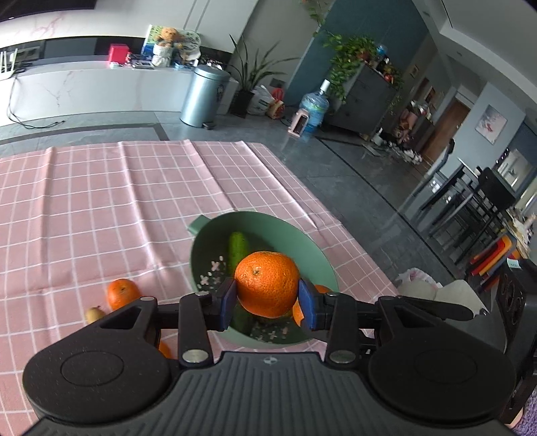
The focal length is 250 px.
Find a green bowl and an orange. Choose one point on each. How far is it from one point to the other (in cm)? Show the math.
Green bowl: at (265, 232), depth ≈ 37.7 cm
Orange: at (267, 277), depth ≈ 13.7 cm
Offset in the image plane ≈ 1.8 cm
Depth offset = 37.7 - 13.7 = 24.0 cm
Straight-line distance = sqrt(offset in the image plane^2 + depth offset^2) = sqrt(1.8^2 + 24.0^2) = 24.1 cm
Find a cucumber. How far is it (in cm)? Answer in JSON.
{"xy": [239, 249], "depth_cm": 32.3}
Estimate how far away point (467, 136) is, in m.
2.933
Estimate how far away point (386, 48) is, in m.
2.400
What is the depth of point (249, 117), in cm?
208.0
